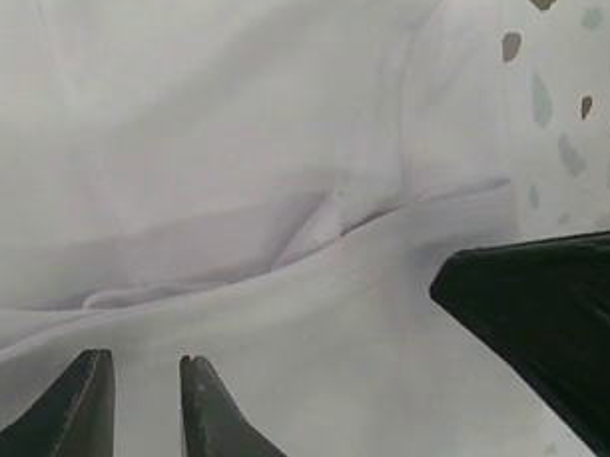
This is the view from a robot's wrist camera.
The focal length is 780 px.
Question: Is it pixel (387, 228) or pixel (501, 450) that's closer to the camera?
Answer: Pixel (387, 228) sits closer.

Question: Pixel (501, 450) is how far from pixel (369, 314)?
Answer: Best guess: 8.5 cm.

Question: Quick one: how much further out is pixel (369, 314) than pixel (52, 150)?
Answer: 6.3 cm behind.

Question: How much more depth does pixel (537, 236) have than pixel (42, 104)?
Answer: Pixel (537, 236) is farther by 12.2 cm.

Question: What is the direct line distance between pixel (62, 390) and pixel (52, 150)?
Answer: Estimated: 8.7 cm.

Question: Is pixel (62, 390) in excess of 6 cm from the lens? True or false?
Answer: True

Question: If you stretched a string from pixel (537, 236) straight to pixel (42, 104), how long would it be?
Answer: Roughly 19.7 cm in a straight line.

